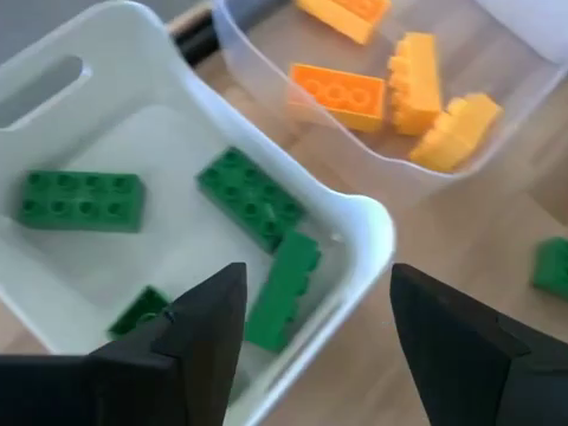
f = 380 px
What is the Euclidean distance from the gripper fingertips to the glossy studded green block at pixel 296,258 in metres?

0.105 meters

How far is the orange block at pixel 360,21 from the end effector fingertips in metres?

0.243 meters

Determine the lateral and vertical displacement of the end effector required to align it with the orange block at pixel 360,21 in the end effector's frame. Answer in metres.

0.041 meters to the right, 0.095 meters up

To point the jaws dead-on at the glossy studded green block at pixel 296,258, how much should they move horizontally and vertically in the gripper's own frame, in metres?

0.007 meters to the left, 0.040 meters down

